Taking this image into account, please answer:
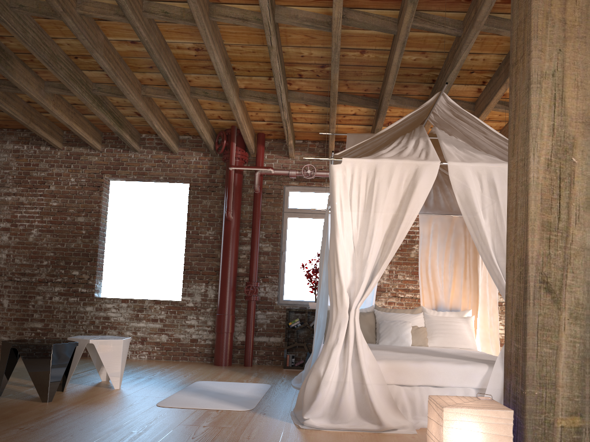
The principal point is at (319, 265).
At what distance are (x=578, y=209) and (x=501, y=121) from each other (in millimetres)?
4828

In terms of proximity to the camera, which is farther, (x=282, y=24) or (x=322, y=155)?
(x=322, y=155)

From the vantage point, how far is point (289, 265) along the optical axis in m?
7.61

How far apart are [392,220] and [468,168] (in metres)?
0.72

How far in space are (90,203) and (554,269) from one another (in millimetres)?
7050

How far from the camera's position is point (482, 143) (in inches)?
173

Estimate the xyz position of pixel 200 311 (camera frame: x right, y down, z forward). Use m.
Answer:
(-1.76, 0.69, 7.48)

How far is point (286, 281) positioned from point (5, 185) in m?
4.47

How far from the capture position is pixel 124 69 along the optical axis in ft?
18.2

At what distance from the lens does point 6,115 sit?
23.6 ft

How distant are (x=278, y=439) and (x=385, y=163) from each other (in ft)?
7.28

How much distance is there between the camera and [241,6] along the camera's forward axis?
14.8 ft

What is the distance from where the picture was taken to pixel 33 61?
5.66 m

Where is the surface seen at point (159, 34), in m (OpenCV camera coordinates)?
(-1.57, -2.23, 4.93)

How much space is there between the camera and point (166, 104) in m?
6.61

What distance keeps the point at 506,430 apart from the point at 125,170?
6.94 metres

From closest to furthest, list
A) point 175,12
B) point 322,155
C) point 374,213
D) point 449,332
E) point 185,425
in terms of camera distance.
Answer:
point 185,425
point 374,213
point 175,12
point 449,332
point 322,155

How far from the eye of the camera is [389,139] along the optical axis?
4.50 m

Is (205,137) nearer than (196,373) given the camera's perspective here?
No

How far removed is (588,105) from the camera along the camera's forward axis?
7.65ft

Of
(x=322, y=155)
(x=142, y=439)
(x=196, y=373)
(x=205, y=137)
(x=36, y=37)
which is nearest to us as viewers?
(x=142, y=439)

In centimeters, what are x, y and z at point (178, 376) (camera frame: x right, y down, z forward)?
(-167, 132, 599)
